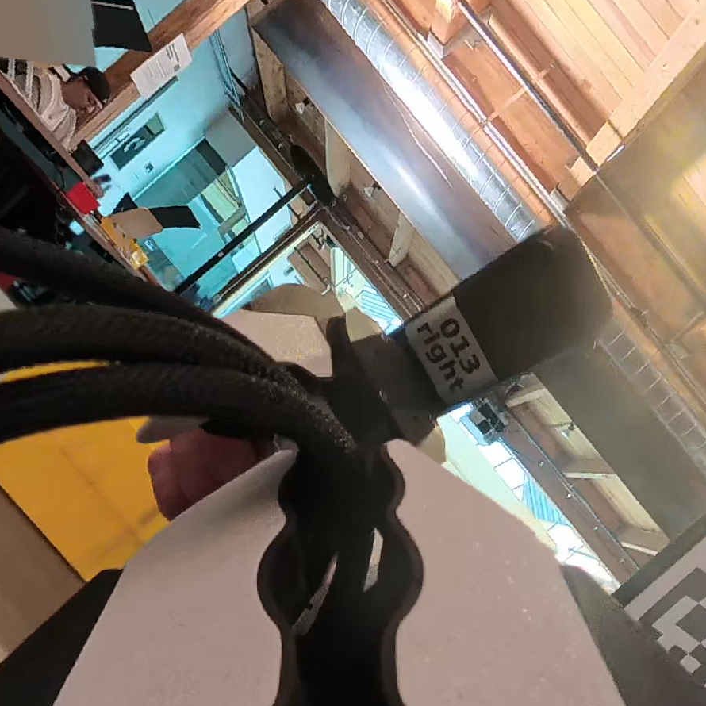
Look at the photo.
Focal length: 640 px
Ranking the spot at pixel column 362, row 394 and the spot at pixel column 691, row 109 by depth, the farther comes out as the spot at pixel column 691, row 109.
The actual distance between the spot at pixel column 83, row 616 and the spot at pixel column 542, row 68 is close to 194.0 inches.
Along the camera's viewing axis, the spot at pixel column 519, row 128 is 185.0 inches out.
